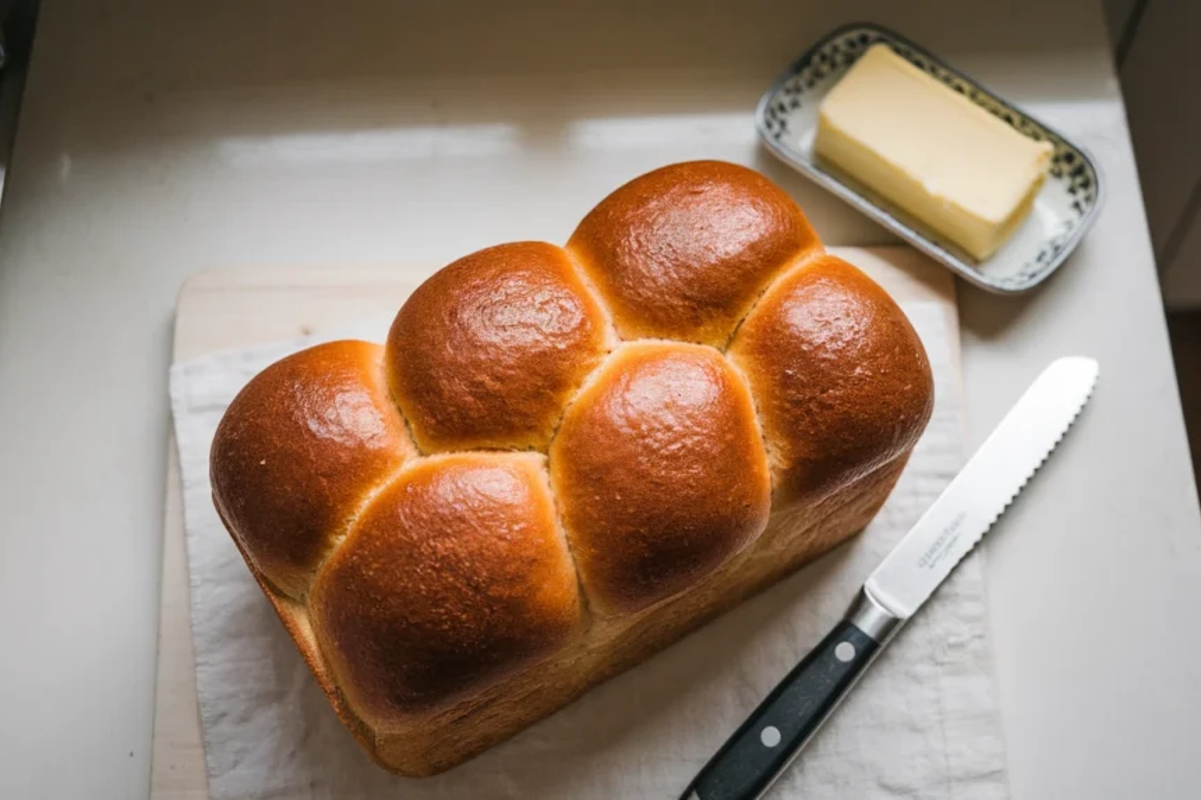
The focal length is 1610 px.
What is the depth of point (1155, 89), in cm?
77.4
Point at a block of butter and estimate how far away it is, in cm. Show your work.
Location: (932, 149)
Edges: (832, 87), (1027, 212)
Size in pixels = √((1027 - 832)² + (212 - 87)²) = 232 px
Actual size ≈ 9.4 cm
Depth = focal length × actual size / size in pixels = 1610 × 9.4 / 232 = 65.2 cm
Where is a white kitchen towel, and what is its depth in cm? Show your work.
Location: (633, 710)
Edges: (194, 640), (993, 680)
Size in pixels = √((993 - 194)² + (680 - 640)²) = 800 px
Actual size ≈ 30.3 cm
Depth = focal length × actual size / size in pixels = 1610 × 30.3 / 800 = 61.0 cm
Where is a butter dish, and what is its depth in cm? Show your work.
Location: (1031, 237)
Edges: (777, 80), (1080, 240)
Size in pixels = √((1080 - 777)² + (240 - 80)²) = 343 px
Actual size ≈ 14.4 cm
Depth = focal length × actual size / size in pixels = 1610 × 14.4 / 343 = 67.6 cm
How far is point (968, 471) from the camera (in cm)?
63.0
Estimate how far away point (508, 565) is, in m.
0.52
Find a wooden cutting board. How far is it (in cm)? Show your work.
Location: (300, 315)
Edges: (168, 533), (900, 247)
Size in pixels = √((900 - 168)² + (533 - 247)²) = 786 px
Actual size ≈ 31.8 cm
Depth = focal length × actual size / size in pixels = 1610 × 31.8 / 786 = 65.1 cm
